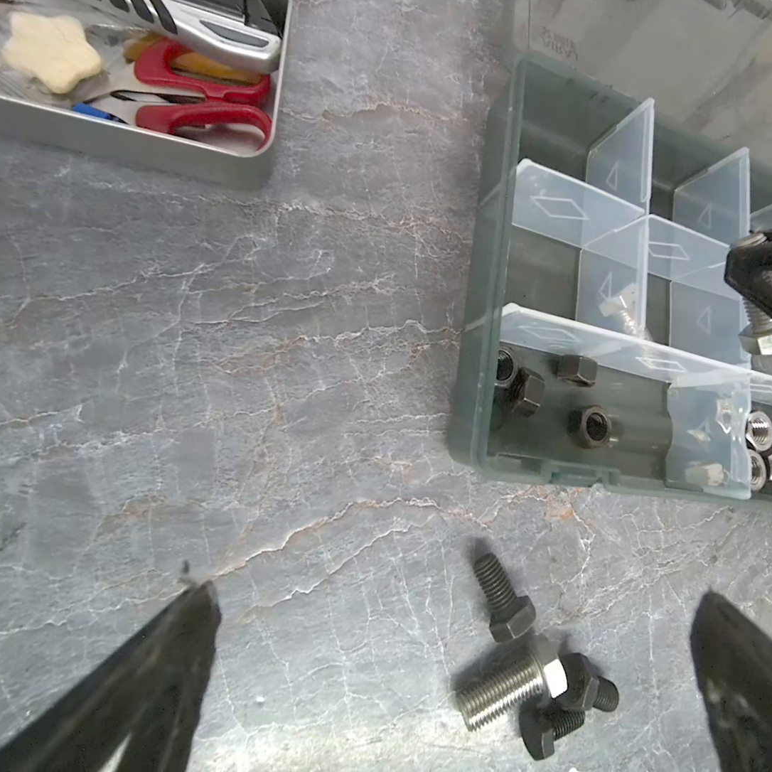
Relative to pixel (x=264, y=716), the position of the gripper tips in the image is higher.
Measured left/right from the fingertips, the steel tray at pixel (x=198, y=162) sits 0.10 metres left.
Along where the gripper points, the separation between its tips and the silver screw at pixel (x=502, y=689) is 0.06 metres.
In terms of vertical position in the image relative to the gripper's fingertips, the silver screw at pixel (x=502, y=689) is further down.
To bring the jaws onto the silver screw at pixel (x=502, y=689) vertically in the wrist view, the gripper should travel 0.14 metres down.
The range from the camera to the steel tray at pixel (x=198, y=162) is 0.20 metres.
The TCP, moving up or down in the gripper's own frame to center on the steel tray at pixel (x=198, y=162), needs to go 0.06 metres up.
